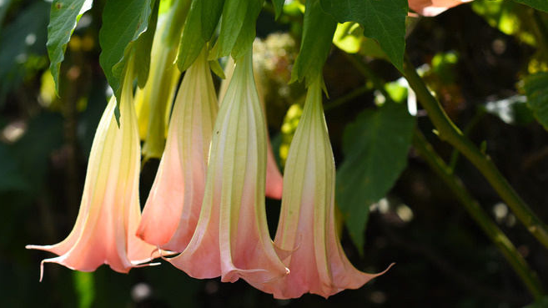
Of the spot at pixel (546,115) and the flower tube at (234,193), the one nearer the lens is the flower tube at (234,193).
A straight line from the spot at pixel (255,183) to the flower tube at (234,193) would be 19 mm long.
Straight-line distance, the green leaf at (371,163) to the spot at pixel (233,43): 292 mm.
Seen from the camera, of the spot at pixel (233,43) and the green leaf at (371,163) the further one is the green leaf at (371,163).
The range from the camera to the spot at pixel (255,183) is 663 mm.
